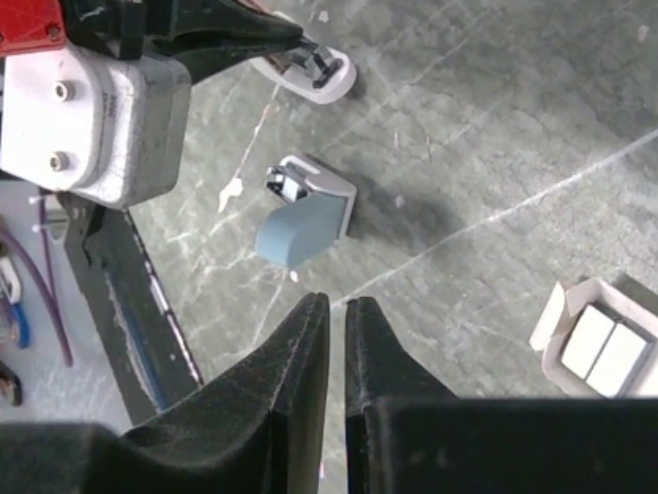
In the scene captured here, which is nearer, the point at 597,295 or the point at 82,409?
the point at 597,295

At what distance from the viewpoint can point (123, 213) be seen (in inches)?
22.37

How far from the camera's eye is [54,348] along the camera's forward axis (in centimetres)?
72.4

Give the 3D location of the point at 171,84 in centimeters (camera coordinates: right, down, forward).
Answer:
(-4.4, -4.6, 19.4)

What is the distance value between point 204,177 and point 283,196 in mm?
117

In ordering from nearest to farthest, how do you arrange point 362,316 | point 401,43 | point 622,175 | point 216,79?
point 362,316, point 622,175, point 401,43, point 216,79

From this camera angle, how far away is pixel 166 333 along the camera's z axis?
1.706 ft

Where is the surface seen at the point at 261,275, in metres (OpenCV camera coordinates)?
(-0.040, 0.017, 0.417)

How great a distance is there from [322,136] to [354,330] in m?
0.254

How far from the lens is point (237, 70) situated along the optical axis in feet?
1.397

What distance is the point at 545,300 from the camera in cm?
26.2

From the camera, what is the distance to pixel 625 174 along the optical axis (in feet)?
0.765

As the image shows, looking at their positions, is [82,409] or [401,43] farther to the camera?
[82,409]

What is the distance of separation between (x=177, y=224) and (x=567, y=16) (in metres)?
0.330

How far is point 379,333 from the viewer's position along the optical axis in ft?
0.387

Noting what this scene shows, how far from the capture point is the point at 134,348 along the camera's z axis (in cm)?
56.0

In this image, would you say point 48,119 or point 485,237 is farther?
point 485,237

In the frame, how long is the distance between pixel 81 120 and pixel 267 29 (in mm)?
145

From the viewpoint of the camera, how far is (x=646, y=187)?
0.746ft

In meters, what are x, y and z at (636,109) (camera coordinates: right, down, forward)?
(0.106, -0.047, 0.228)

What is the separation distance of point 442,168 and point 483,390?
0.319 feet

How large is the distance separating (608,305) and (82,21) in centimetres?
19.1

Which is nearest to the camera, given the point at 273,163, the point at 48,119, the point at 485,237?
the point at 48,119
